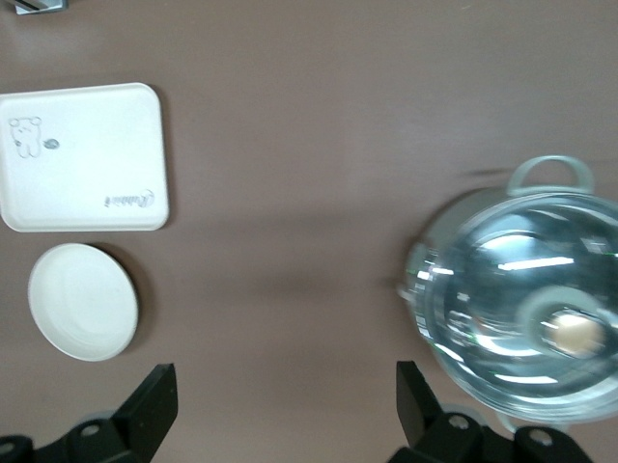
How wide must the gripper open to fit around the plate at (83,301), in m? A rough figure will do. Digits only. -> 0.21
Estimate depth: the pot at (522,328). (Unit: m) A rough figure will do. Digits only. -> 0.35
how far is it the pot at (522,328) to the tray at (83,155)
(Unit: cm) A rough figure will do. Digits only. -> 64
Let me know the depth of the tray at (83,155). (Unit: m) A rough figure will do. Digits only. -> 0.59
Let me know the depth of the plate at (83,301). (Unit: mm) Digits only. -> 632
